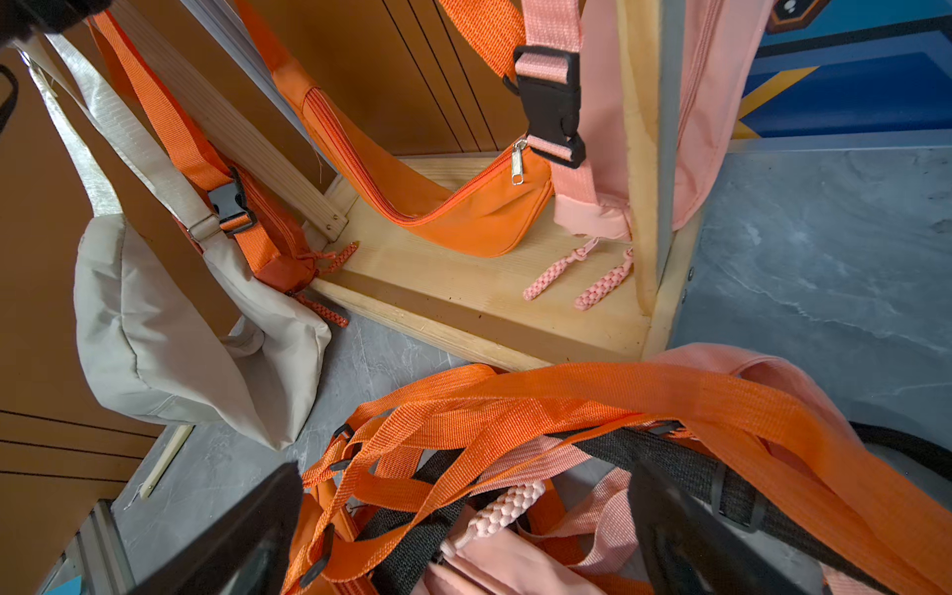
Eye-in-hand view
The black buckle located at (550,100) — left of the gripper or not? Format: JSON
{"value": false}
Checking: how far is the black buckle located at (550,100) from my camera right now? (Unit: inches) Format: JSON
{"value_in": 7.4}
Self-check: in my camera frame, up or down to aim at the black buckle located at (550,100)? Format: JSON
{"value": "up"}
